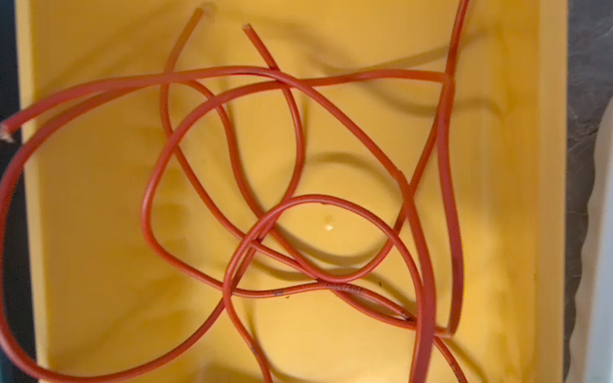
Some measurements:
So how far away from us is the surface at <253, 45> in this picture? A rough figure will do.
Around 18 cm.
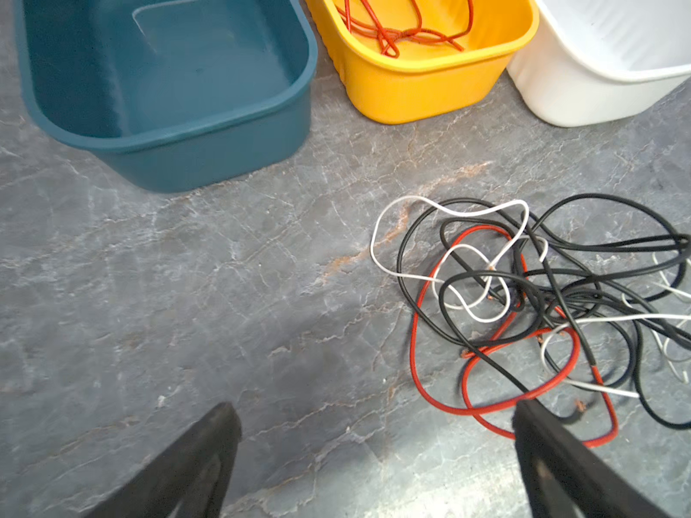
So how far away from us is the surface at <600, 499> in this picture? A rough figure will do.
Around 6 cm.
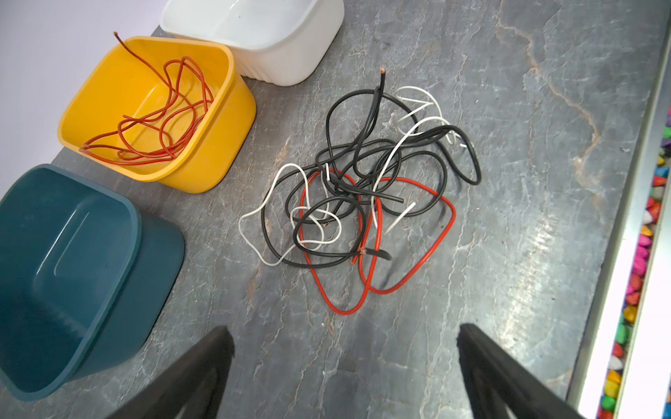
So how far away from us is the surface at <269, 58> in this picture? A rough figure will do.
Around 26 cm.
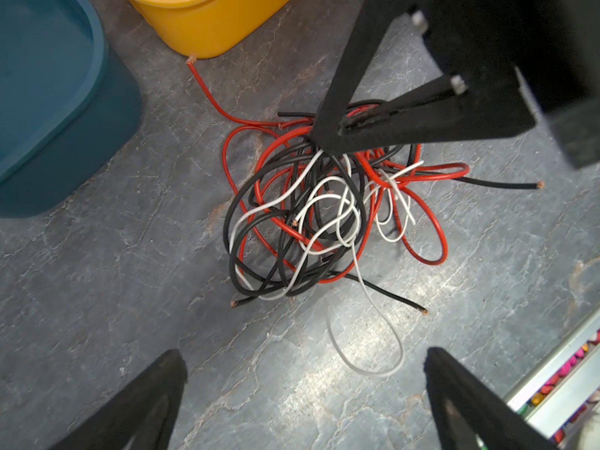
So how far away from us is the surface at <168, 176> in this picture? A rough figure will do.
Around 21 cm.
